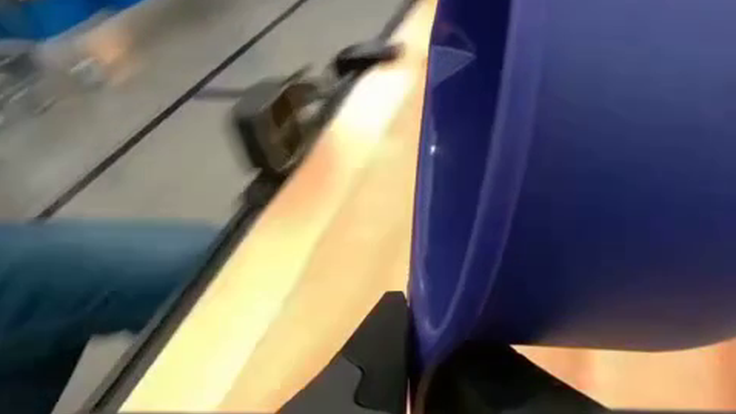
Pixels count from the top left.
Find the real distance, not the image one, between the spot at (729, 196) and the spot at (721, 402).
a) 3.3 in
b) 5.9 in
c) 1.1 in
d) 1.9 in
b) 5.9 in
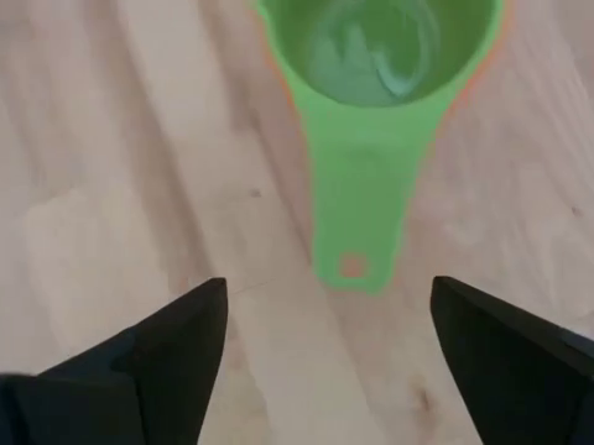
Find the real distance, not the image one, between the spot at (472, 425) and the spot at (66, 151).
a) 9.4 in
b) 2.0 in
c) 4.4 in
a) 9.4 in
